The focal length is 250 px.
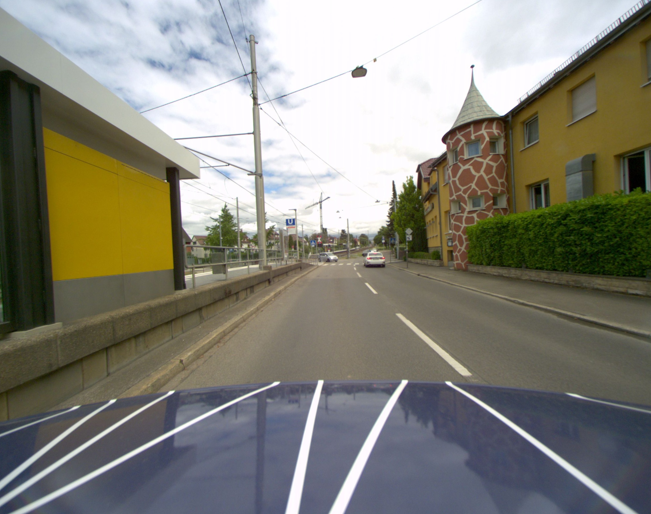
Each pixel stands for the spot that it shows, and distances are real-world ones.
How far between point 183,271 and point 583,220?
10726 millimetres

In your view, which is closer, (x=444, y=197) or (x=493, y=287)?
(x=493, y=287)

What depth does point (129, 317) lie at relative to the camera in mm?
3429

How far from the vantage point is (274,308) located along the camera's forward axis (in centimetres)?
769

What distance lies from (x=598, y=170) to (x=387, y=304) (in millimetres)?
9586

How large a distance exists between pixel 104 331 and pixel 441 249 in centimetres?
1946

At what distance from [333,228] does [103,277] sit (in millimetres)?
58295

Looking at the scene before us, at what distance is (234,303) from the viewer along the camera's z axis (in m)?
6.79

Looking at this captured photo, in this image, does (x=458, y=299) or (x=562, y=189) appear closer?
(x=458, y=299)

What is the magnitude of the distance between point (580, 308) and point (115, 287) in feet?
32.1

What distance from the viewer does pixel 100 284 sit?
3046mm

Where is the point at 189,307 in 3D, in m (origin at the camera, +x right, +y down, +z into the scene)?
(-2.49, 0.92, 4.49)

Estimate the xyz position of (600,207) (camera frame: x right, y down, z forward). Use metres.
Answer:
(7.55, -1.37, 6.94)

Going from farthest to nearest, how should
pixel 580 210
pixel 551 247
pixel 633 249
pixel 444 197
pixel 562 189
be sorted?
1. pixel 444 197
2. pixel 562 189
3. pixel 551 247
4. pixel 580 210
5. pixel 633 249

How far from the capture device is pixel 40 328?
2303 mm

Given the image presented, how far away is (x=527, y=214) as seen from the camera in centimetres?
1094

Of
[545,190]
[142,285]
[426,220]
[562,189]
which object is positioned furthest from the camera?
[426,220]

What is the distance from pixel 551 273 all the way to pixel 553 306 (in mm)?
2766

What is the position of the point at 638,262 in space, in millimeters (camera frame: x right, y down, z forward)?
(7789, 146, 6316)

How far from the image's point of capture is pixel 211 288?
20.2ft

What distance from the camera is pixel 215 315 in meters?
5.65

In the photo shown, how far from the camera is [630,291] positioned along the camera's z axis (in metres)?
6.45

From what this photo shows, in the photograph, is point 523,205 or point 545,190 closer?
point 523,205
